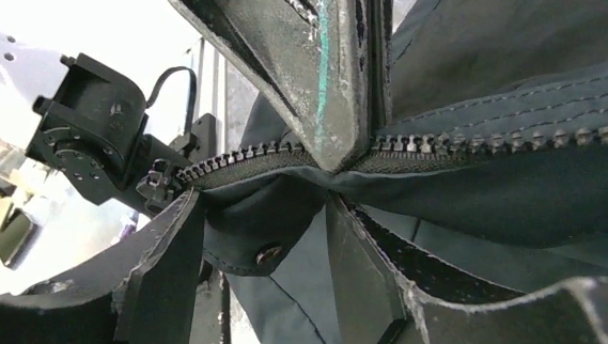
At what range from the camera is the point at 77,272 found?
3.20 inches

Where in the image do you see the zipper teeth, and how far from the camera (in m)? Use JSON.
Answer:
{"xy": [502, 144], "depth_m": 0.092}

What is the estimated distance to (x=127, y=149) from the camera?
0.342 metres

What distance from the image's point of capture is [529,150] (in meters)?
0.090

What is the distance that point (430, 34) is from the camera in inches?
12.36

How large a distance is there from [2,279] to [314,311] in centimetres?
63.0

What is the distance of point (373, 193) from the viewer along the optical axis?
11.8 cm

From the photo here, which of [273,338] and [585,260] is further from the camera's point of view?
[273,338]

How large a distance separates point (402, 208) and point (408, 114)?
171 millimetres

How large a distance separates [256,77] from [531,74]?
180mm

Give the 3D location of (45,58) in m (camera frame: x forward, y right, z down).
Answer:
(0.315, -0.186, -0.082)

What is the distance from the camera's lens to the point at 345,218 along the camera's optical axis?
11.7 cm

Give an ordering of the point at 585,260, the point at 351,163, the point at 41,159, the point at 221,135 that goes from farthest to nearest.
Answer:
1. the point at 221,135
2. the point at 41,159
3. the point at 585,260
4. the point at 351,163

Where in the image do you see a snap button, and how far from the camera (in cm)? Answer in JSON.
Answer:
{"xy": [267, 255], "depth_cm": 16.3}

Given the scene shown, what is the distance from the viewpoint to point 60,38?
62.3cm

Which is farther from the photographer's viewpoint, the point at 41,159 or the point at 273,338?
the point at 41,159

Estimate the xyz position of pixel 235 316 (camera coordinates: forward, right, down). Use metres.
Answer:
(0.307, -0.045, 0.095)

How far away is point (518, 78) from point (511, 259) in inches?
3.91

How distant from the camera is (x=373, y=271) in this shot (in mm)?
85
